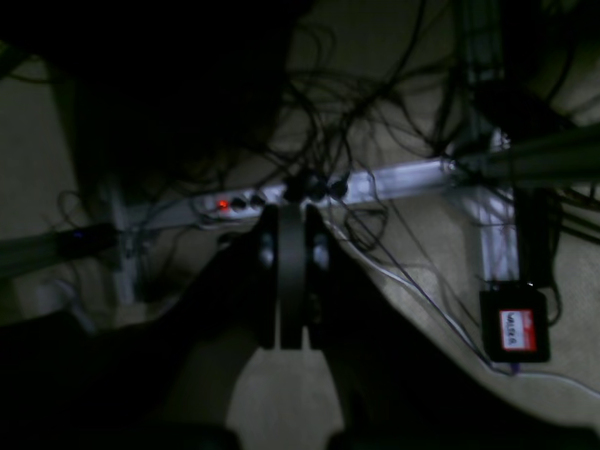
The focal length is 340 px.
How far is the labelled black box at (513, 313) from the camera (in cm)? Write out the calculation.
Real span ≈ 13.8 cm
Edge pixels: (511, 286), (518, 362)
Span in pixels = √((518 - 511)² + (362 - 286)²) = 76 px
Distance from the camera = focal length · real span / span in pixels = 340 · 13.8 / 76 = 61.7 cm
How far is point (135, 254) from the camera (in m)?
0.77
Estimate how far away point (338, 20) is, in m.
0.66
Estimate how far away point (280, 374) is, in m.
0.82
